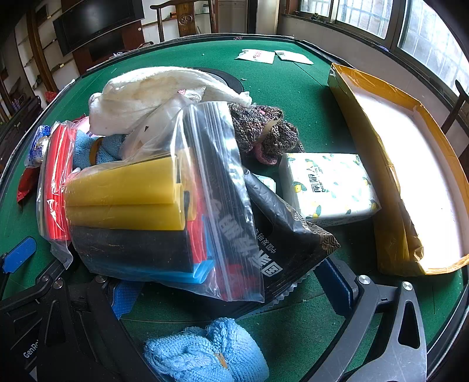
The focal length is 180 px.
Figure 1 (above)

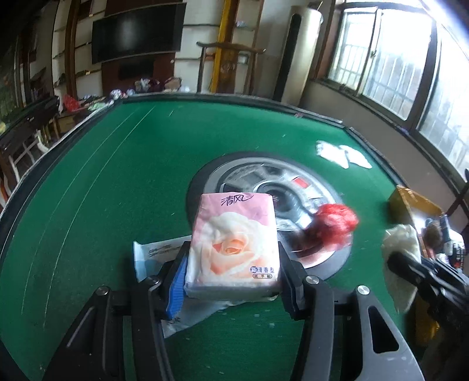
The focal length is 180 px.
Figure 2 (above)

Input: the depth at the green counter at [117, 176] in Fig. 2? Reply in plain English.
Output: Roughly 221 mm from the viewpoint.
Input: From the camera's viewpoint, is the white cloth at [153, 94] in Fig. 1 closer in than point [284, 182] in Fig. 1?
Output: yes
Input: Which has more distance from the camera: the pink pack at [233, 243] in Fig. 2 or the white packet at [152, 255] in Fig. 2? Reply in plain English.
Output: Probably the white packet.
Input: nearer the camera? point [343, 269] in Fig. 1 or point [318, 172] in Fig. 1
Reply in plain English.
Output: It's point [343, 269] in Fig. 1.
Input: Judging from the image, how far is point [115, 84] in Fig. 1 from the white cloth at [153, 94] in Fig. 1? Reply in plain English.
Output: I'd say 25 mm.
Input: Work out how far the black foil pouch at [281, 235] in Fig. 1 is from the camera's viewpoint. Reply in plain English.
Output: Roughly 68 mm from the viewpoint.
